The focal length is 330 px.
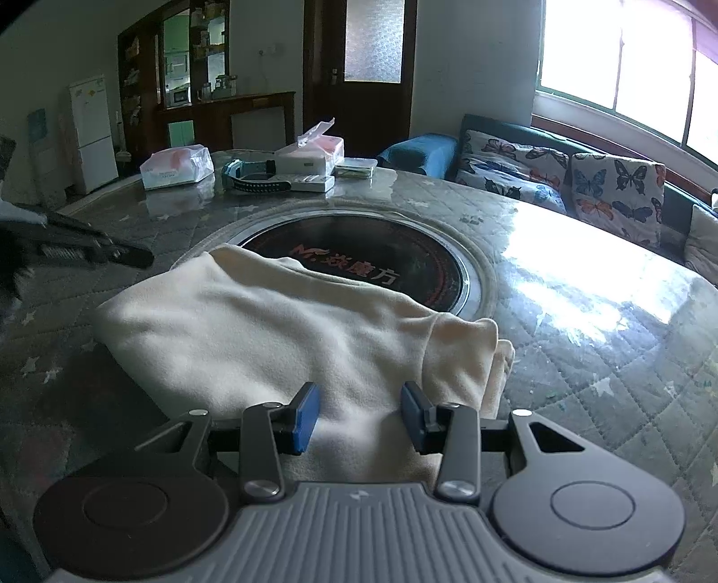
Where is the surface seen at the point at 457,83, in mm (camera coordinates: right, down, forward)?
(616, -1435, 1679)

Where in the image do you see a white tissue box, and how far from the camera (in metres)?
[310, 150], 0.481 metres

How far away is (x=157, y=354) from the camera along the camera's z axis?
17.5cm

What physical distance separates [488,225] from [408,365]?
0.30 meters

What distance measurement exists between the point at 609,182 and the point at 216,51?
3.48 m

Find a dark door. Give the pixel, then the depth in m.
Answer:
(359, 76), 2.201 m

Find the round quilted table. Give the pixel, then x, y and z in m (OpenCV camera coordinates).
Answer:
(584, 350), at (0.184, 0.033, 0.227)

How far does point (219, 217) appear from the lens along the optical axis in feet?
1.31

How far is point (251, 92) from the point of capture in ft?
7.46

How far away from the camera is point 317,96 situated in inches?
88.76

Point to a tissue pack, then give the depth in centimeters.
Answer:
(177, 168), 50.1 centimeters

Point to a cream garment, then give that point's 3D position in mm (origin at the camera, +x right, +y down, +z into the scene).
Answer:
(278, 341), at (-51, 19, 204)

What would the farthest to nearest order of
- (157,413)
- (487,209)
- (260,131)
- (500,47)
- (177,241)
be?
(260,131) > (500,47) > (487,209) > (177,241) > (157,413)

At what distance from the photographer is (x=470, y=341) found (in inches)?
7.45

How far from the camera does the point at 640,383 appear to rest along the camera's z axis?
19.6 centimetres

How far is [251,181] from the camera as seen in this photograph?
0.46 m

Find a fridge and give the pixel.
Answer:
(92, 135)

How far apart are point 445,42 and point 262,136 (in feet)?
5.30

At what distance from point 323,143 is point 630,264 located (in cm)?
53.1

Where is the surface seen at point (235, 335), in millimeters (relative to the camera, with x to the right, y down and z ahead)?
(-80, 16, 205)

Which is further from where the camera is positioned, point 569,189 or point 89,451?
point 569,189

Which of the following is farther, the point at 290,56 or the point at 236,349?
the point at 290,56

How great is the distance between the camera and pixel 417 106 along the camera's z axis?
187.7 centimetres
